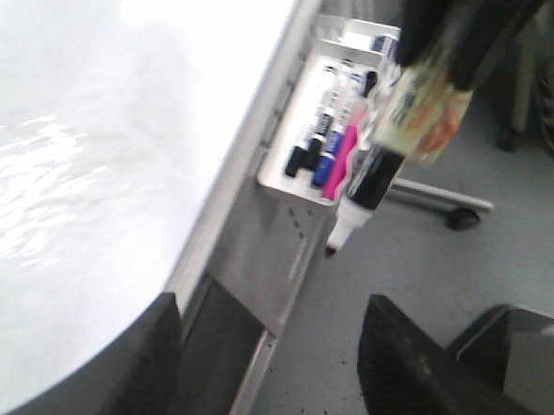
The range from the camera to the point at (234,268) is 18.5 inches.
The point at (381,382) sits 3.9 inches from the camera.
In the real scene, the point at (381,382) and the point at (97,310) are separated by 8.2 inches, point to point.
Seen from the camera, the point at (96,73) lies at a depth of 10.6 inches.
The range from the camera to the point at (399,401) is 3.5 inches.
The camera depth at the point at (184,194) is 11.8 inches.
Comparing the point at (426,409) and the point at (97,310), the more distant object is the point at (97,310).
A string stretched from the point at (234,268) to the point at (399,401) would measure 15.2 inches.
